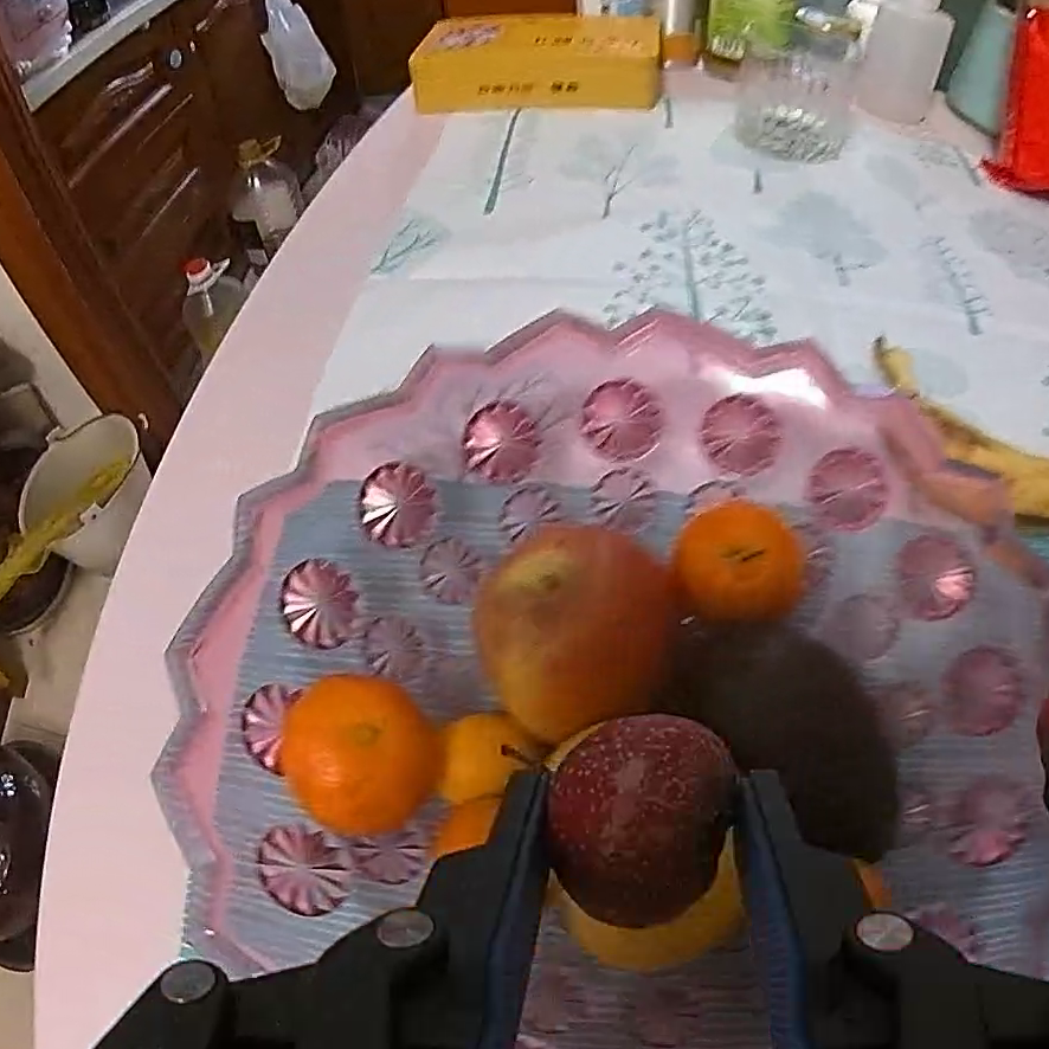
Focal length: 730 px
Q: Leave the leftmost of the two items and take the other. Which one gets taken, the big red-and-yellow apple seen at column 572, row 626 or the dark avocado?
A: the dark avocado
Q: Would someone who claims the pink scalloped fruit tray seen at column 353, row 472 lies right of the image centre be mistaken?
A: yes
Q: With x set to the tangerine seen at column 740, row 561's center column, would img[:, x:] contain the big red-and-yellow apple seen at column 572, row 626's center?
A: no
